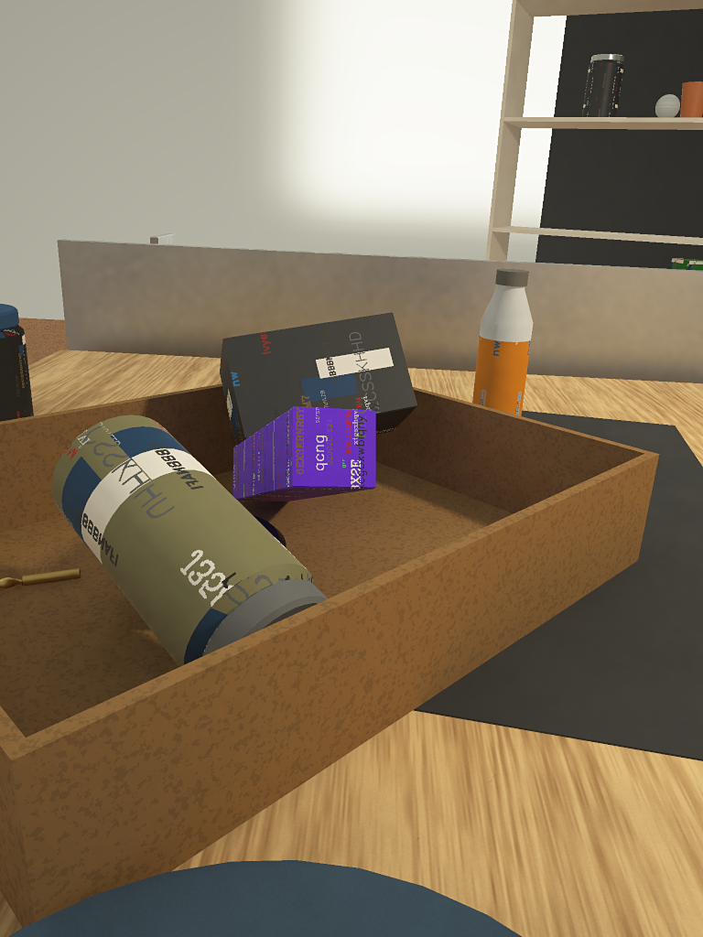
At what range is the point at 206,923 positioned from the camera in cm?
22.3

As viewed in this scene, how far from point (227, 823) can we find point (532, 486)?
336mm

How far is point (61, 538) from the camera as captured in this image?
0.479m

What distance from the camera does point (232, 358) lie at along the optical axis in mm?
502

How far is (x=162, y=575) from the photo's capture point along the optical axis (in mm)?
301

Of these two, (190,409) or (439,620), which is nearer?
(439,620)

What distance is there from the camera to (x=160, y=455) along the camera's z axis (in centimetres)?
34.3

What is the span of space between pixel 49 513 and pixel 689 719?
405 mm

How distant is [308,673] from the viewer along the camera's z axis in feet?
0.909

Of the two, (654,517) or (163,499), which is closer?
(163,499)

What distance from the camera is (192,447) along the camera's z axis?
1.876 feet

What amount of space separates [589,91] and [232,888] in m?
2.123

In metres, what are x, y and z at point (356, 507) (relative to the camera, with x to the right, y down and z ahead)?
(0.004, 0.029, 0.546)

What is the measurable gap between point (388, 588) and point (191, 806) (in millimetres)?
107

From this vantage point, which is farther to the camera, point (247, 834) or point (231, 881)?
point (247, 834)

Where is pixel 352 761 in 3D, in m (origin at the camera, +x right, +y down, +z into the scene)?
(0.001, 0.122, 0.308)

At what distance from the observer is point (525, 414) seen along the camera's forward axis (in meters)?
0.810
